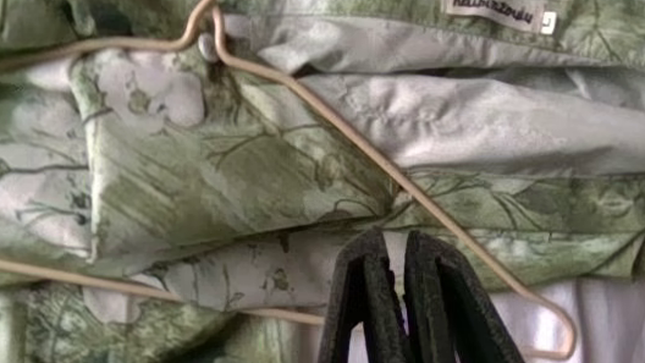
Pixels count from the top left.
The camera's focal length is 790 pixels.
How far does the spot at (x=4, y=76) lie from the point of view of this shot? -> Approximately 31.6cm.
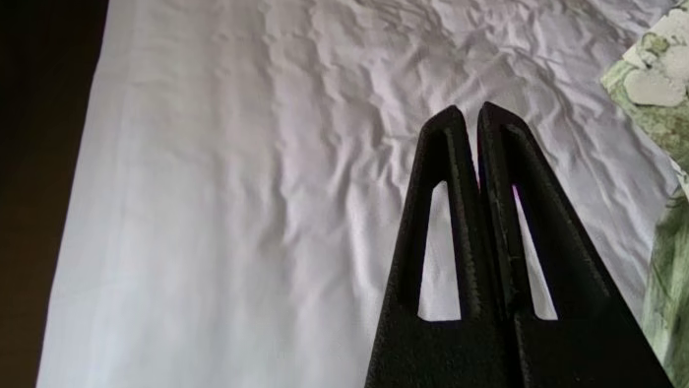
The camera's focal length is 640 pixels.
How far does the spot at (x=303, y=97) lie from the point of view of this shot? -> Approximately 80.9cm.
